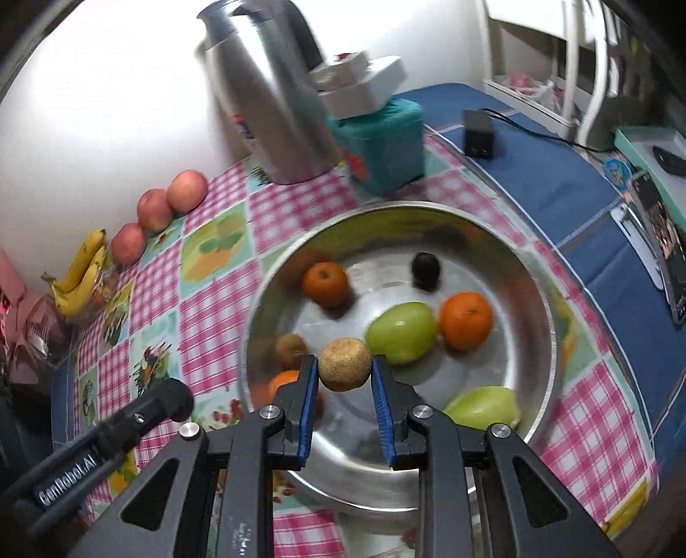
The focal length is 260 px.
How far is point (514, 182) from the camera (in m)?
0.228
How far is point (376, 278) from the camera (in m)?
0.226
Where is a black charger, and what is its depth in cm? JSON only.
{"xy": [479, 132], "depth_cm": 22.7}
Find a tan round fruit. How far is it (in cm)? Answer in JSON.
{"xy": [346, 357], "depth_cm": 11.3}
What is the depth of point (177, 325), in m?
0.274
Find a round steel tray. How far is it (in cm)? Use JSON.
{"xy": [375, 241], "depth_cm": 22.9}
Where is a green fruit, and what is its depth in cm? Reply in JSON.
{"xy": [403, 332], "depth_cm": 16.1}
